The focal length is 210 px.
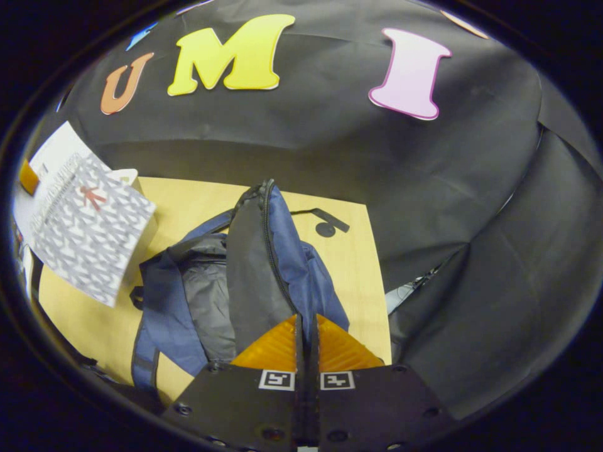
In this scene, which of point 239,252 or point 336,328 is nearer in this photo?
point 336,328

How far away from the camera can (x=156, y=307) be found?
11.80 inches

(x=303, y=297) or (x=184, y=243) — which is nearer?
(x=303, y=297)

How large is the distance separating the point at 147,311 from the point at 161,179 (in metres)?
0.596

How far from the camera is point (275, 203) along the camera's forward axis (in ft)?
0.551

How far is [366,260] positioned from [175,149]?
2.271 ft

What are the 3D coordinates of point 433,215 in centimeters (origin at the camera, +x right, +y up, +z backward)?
(42.4, 4.9, -57.5)

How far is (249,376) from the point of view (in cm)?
6.0

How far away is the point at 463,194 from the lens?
480 millimetres

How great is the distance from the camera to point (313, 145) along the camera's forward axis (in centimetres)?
49.3

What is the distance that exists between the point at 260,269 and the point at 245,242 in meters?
0.033

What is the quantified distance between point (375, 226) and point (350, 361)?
669 millimetres

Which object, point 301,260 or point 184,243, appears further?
point 184,243

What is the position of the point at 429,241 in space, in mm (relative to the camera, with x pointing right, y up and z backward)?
(460, -51, -645)

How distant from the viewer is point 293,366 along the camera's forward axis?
0.074m

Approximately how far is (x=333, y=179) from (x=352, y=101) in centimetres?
27.0

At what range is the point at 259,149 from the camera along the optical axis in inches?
20.43

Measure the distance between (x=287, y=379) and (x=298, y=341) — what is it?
3.9 centimetres

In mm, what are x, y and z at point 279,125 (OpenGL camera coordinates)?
(-53, 284, -460)

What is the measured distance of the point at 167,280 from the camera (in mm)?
345

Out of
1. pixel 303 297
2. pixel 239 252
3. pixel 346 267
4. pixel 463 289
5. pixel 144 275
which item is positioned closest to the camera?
pixel 303 297

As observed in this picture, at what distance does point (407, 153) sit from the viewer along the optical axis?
0.460m

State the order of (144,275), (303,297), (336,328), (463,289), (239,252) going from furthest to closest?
(463,289) → (144,275) → (239,252) → (303,297) → (336,328)
